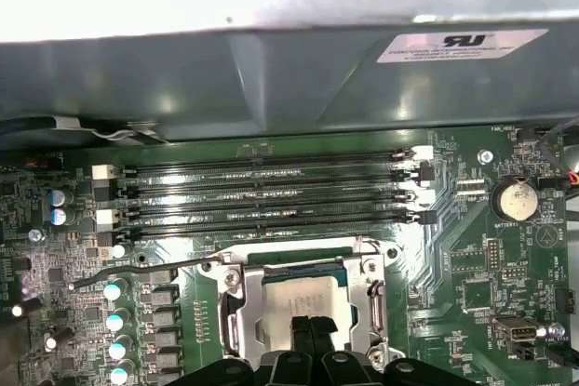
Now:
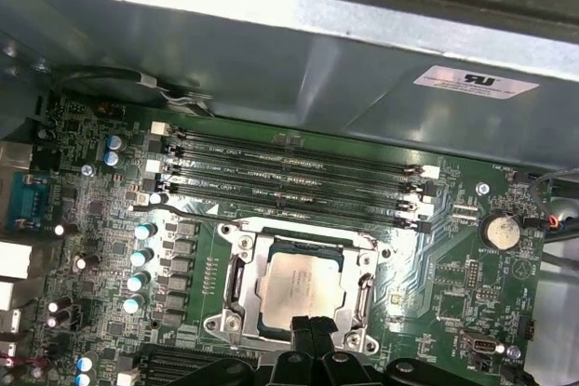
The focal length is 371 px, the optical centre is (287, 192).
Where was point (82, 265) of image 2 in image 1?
[52, 345]
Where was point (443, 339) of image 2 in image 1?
[475, 333]
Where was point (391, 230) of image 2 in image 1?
[392, 225]
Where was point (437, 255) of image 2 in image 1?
[449, 242]
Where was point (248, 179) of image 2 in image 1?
[219, 206]
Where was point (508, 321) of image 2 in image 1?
[543, 297]
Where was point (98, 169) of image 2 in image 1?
[48, 231]
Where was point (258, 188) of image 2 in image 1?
[232, 212]
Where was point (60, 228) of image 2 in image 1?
[17, 308]
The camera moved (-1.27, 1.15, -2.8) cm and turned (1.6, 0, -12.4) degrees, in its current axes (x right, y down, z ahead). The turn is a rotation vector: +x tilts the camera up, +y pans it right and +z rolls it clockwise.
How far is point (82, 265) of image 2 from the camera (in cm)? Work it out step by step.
Same point in image 1: (52, 345)
Lens distortion: small
Without the rotation = (52, 345) rotated by (-1.6, 0, 12.4) degrees = (21, 302)
Disparity in x = 21 - 82 = -61 px
Pixels from centre = 21 - 287 = -266 px
Depth = (focal length * move right - pixels from centre * move ahead) / disparity = (371 * (-1.27) - (-266) * (-2.8)) / (-61) = (-471.17 - 744.8) / (-61) = -1215.97 / (-61) = 19.9 cm
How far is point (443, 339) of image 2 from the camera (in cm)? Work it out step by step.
Same point in image 1: (475, 333)
Lens distortion: small
Without the rotation = (475, 333) rotated by (-1.6, 0, 12.4) degrees = (441, 383)
Disparity in y = 383 - 339 = 44 px
Pixels from centre = 383 - 192 = 191 px
Depth = (focal length * move down - pixels from centre * move ahead) / disparity = (371 * 1.15 - 191 * (-2.8)) / 44 = (426.65 - (-534.8)) / 44 = 961.45 / 44 = 21.9 cm
